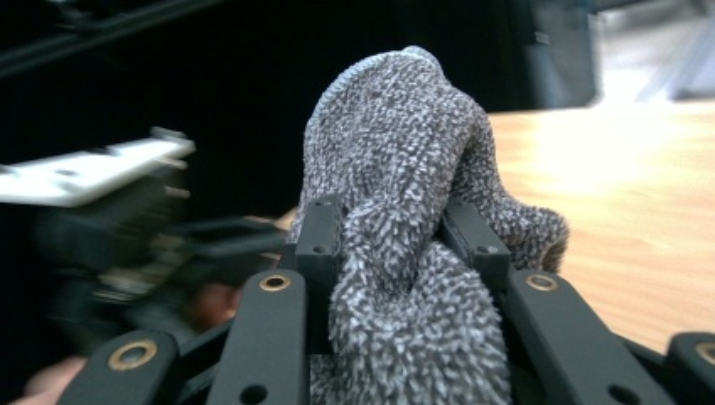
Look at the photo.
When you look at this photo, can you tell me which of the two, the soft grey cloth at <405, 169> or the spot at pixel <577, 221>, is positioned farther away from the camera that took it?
spot at pixel <577, 221>
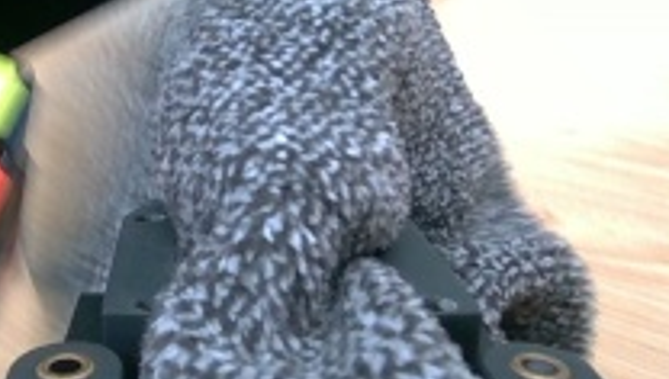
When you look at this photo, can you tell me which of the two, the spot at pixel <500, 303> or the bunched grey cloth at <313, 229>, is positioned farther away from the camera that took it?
spot at pixel <500, 303>
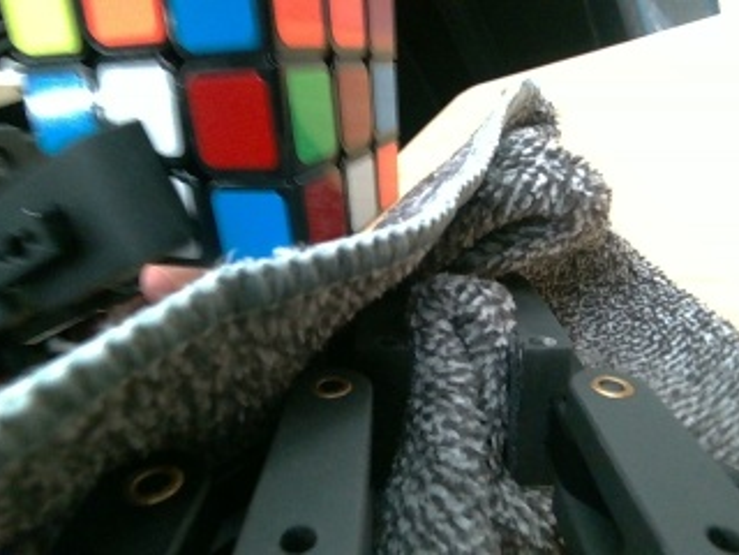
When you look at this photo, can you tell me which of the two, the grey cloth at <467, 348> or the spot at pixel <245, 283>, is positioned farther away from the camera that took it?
grey cloth at <467, 348>
